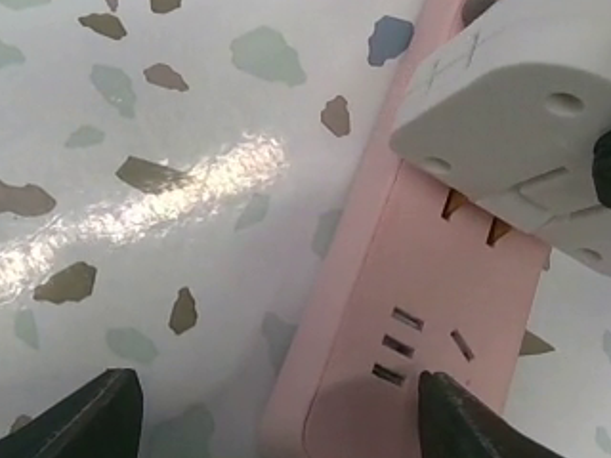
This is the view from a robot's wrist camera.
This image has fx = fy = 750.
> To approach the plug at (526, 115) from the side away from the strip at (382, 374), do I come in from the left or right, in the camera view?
right
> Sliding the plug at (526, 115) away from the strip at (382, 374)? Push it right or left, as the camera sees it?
right
